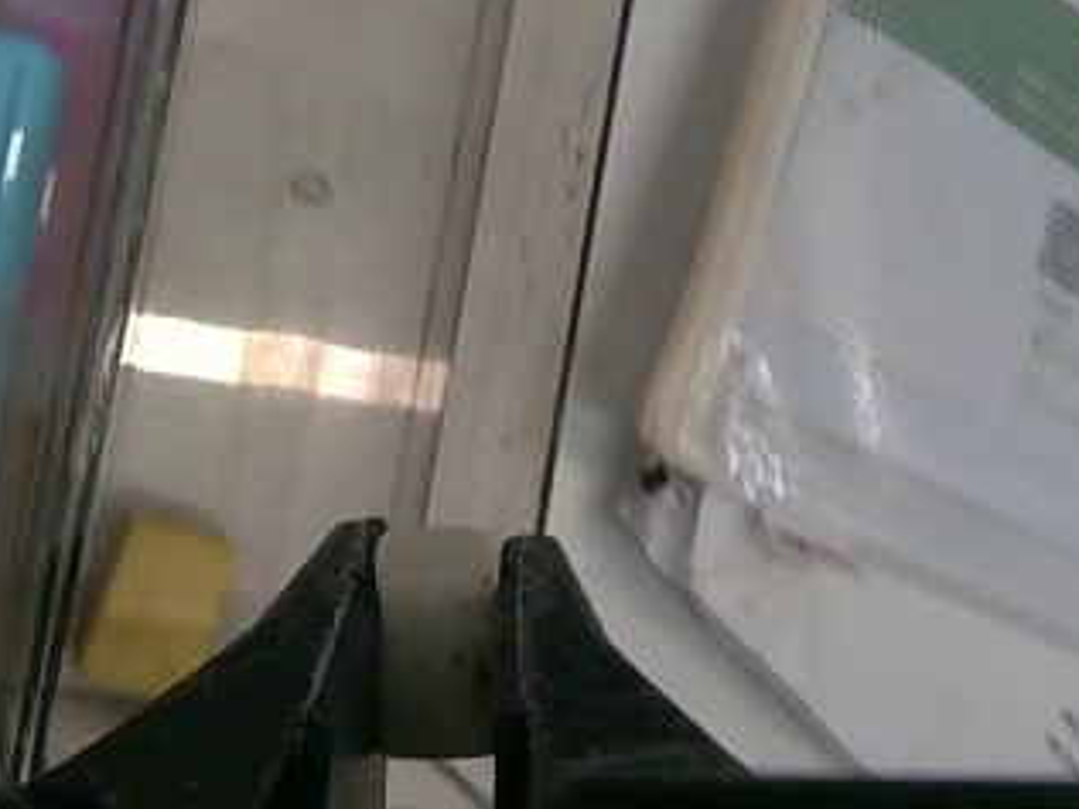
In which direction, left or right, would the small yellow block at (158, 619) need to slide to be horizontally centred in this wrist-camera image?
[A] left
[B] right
B
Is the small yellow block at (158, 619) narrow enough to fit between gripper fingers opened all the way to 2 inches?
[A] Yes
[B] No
A
